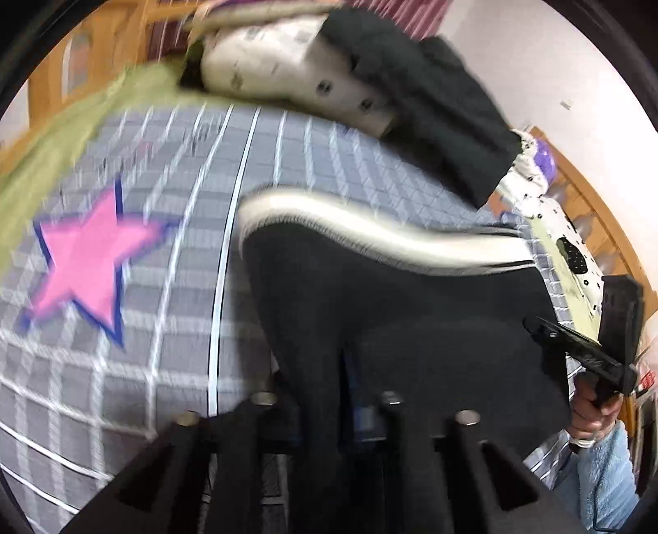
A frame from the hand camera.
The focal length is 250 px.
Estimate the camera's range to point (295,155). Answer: That's 30.9 cm.
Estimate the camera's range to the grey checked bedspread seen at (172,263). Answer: That's 17.4 cm.
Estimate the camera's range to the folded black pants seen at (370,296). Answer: That's 15.0 cm.
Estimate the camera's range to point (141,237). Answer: That's 17.4 cm.
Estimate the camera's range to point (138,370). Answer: That's 12.5 cm.
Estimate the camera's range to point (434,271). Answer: That's 18.2 cm.
